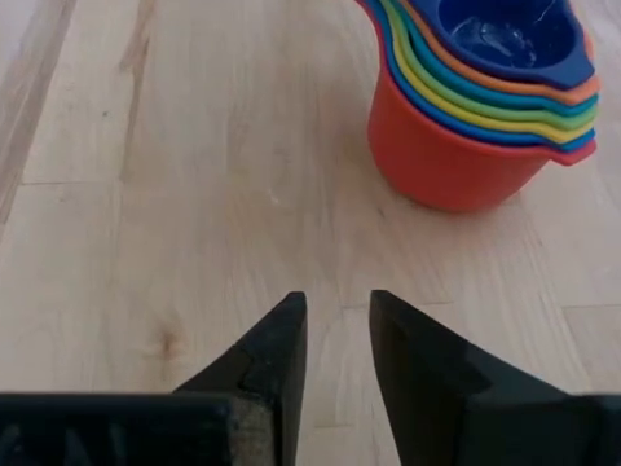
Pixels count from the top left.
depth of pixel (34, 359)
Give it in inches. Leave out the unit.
5.8

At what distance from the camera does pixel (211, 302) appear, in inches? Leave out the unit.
6.5

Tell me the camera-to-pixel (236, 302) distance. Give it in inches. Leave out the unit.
6.5

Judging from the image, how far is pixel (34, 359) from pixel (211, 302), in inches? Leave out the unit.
2.6

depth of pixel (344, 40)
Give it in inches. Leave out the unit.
9.8

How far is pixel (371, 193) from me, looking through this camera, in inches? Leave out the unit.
7.7

